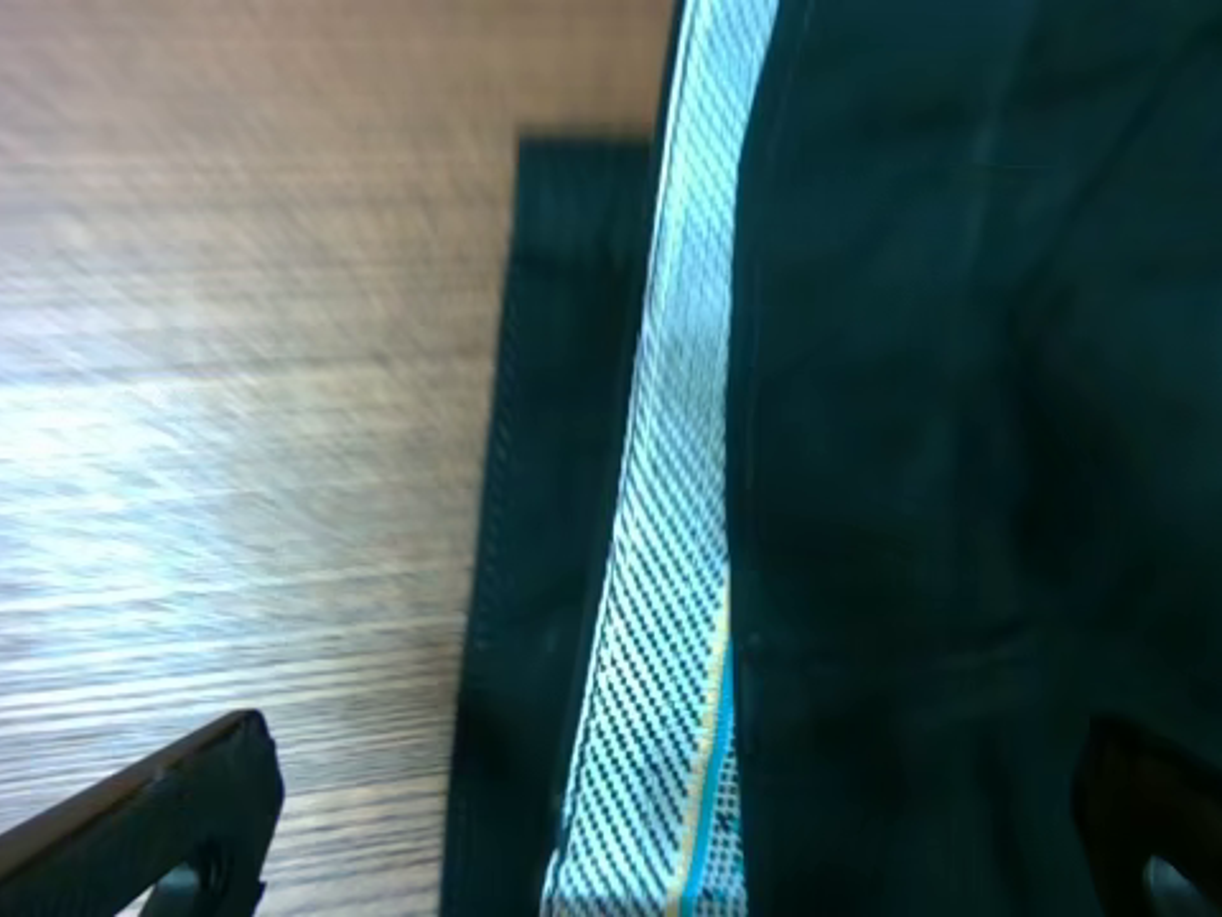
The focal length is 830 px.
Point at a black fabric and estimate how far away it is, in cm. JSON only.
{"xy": [576, 266], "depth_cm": 15.1}
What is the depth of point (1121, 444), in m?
0.17
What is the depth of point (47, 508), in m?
0.14
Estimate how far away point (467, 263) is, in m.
0.15
